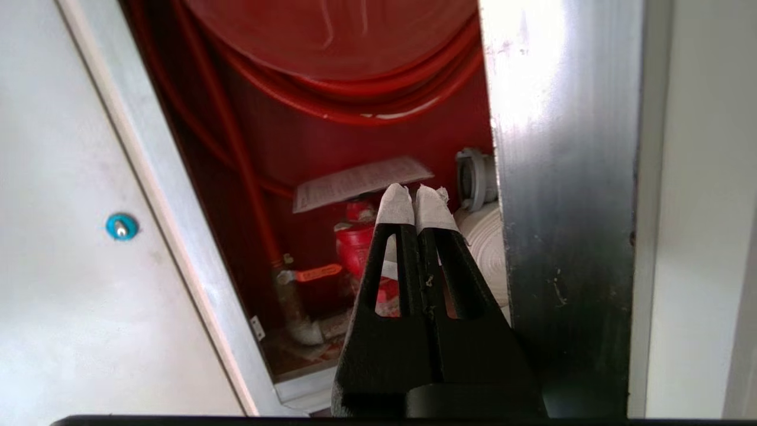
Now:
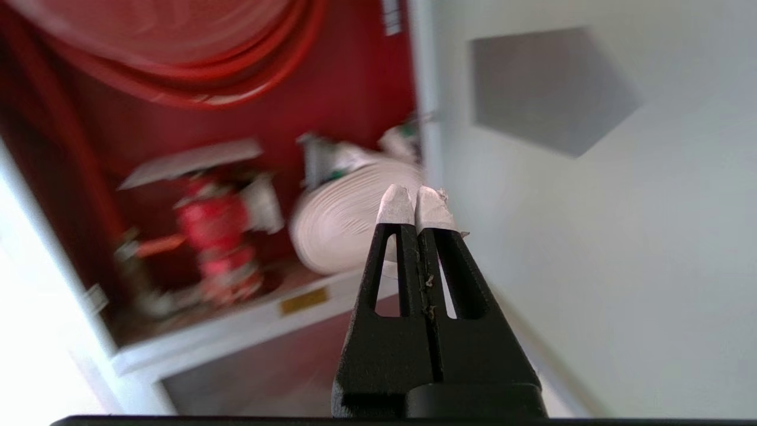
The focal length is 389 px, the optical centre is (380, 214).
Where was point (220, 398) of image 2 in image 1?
out of view
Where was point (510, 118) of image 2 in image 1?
out of view
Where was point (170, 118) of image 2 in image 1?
[325, 135]
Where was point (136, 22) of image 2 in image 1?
[319, 34]
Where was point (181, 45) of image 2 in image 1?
[361, 56]
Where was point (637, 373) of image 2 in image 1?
out of view
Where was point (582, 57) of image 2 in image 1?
out of view
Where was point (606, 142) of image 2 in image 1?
out of view
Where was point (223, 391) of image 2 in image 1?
out of view
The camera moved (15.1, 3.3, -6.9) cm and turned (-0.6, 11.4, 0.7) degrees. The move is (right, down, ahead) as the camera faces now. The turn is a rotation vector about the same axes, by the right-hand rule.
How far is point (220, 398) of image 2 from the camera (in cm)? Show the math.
In image 1: out of view, so can't triangulate
Estimated depth: about 72.4 cm
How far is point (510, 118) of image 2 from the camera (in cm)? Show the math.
In image 1: out of view, so can't triangulate
Estimated depth: about 45.4 cm
